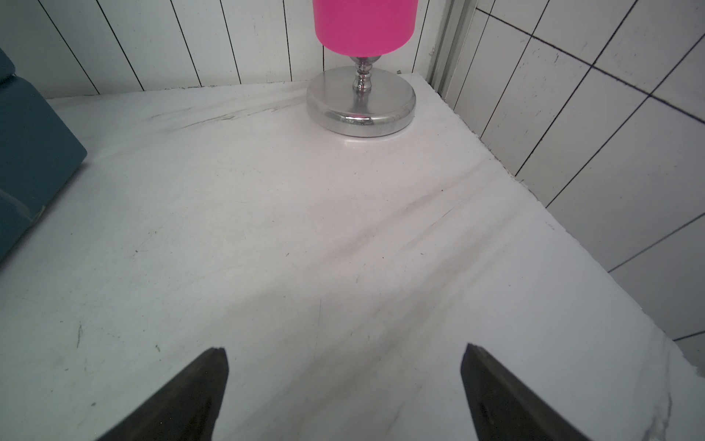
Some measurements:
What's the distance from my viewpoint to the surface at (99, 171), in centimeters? about 25.0 centimeters
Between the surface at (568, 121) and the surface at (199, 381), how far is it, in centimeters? about 34.8 centimeters
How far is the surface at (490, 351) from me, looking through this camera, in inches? about 6.3 inches
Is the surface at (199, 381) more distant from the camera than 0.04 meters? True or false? true
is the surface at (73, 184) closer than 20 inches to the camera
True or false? true
